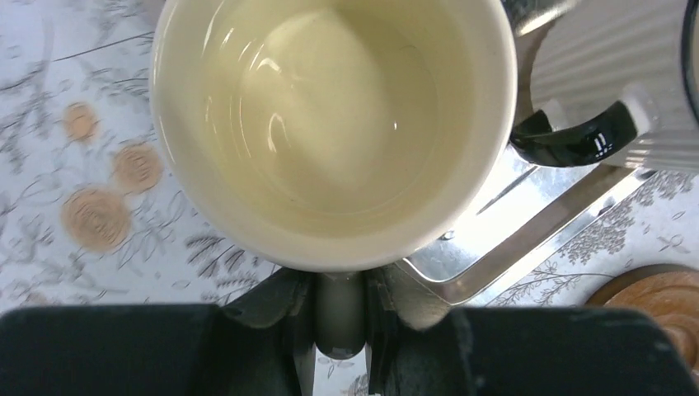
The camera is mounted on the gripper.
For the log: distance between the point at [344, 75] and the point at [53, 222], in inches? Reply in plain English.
The point at [53, 222] lies at a distance from the point at [344, 75] of about 7.9 in.
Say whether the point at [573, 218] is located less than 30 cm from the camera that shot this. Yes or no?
Yes
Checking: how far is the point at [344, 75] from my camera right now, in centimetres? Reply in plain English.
In camera coordinates, the point at [344, 75] has a depth of 11.7 cm.
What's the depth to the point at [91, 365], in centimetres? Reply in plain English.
In this image, the depth of the point at [91, 365] is roughly 3.0 cm.
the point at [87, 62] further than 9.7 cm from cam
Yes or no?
Yes
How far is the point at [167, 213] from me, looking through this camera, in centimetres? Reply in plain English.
The point at [167, 213] lies at roughly 20.5 cm from the camera.
